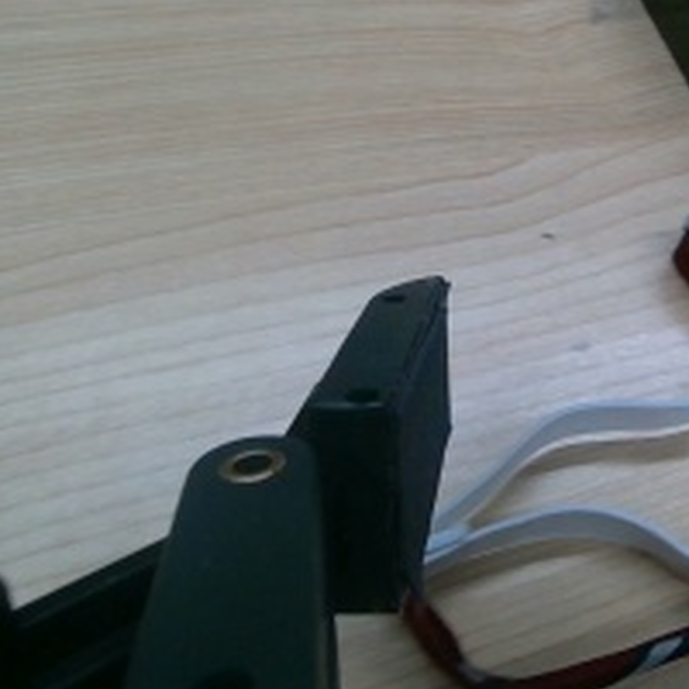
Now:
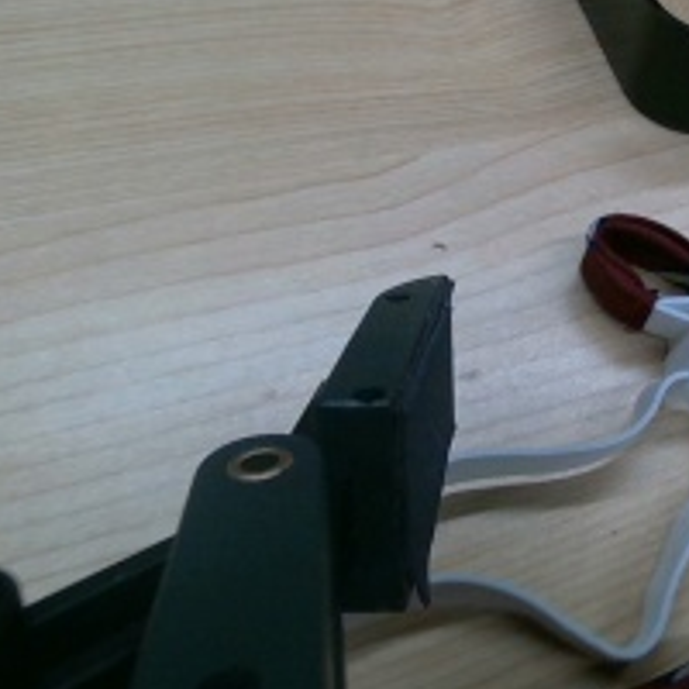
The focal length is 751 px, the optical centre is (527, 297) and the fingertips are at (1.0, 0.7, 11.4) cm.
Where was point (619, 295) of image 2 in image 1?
out of view
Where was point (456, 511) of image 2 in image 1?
[572, 460]
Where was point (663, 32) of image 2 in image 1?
out of view
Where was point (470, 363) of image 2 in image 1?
[580, 336]
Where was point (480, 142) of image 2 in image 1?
[579, 149]
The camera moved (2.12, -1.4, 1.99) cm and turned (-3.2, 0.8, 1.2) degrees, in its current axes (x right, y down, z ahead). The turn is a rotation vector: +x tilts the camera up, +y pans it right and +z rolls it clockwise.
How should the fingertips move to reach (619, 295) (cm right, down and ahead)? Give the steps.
Same point in image 1: out of view, so can't triangulate
Estimated depth ≈ 14.9 cm
Right of the camera = (x − centre x) × depth ÷ focal length = (619 − 527) × 14.9 ÷ 751 = 1.8 cm
Down from the camera = (y − centre y) × depth ÷ focal length = (295 − 297) × 14.9 ÷ 751 = 0.0 cm
From the fingertips = (right, down, depth) − fingertips = (1.8, 0.0, 14.9) − (1.0, 0.7, 11.4) = (0.8, -0.7, 3.5) cm
Between the fingers? no
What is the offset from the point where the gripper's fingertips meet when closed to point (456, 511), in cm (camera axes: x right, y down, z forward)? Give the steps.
Same point in image 1: (572, 460)
Lens distortion: small
Without the rotation = (572, 460) rotated by (3.2, -0.8, -1.2) degrees = (564, 416)
Disparity in x = 564 − 456 = 108 px
Pixels from centre = 564 − 527 = 37 px
Depth = (focal length × move right − pixels from centre × move ahead) ÷ disparity = (751 × 2.12 − 37 × 1.99) ÷ 108 = (1592.12 − 73.63) ÷ 108 = 1518.49 ÷ 108 = 14.1 cm
Right of the camera = (x − centre x) × depth ÷ focal length = (456 − 527) × 14.1 ÷ 751 = -1.3 cm
Down from the camera = (y − centre y) × depth ÷ focal length = (511 − 297) × 14.1 ÷ 751 = 4.0 cm
From the fingertips = (right, down, depth) − fingertips = (-1.3, 4.0, 14.1) − (1.0, 0.7, 11.4) = (-2.3, 3.3, 2.7) cm
Between the fingers? no
